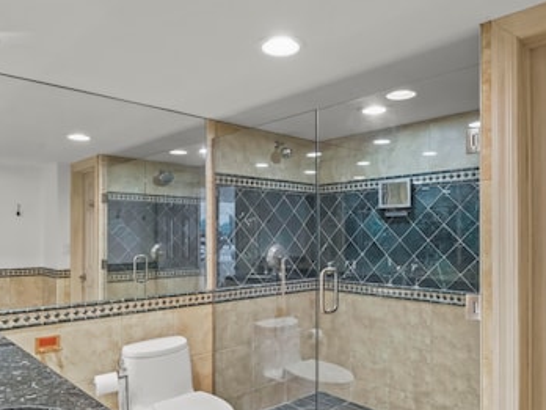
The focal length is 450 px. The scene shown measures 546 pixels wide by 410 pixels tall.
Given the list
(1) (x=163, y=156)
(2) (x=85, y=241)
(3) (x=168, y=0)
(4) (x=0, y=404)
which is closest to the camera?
(4) (x=0, y=404)

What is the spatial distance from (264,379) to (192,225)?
122cm

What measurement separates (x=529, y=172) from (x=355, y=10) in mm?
849

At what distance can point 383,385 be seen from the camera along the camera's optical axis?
3003 mm

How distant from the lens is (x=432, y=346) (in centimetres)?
282

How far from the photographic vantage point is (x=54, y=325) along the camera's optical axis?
2299mm

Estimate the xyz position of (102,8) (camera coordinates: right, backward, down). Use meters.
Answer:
(-0.57, -1.57, -0.65)

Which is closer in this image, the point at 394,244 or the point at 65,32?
the point at 65,32

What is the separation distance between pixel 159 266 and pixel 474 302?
189cm

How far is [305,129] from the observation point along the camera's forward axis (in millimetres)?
3076

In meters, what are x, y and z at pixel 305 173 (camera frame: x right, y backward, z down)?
(0.23, -3.21, -0.21)

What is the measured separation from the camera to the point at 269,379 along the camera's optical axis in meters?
3.12

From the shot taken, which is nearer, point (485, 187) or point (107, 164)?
point (485, 187)

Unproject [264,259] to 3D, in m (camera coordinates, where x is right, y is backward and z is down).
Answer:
(-0.06, -3.16, 0.41)

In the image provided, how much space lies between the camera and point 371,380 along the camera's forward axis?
3046 mm

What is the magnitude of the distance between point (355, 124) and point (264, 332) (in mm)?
1566

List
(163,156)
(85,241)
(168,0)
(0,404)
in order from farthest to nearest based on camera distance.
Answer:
(163,156), (85,241), (168,0), (0,404)

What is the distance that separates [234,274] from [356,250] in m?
0.89

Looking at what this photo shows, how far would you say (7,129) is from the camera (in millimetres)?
2416

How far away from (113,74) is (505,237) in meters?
1.84

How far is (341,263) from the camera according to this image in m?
3.14

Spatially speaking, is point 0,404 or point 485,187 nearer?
point 0,404

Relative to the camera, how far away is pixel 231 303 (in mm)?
3034
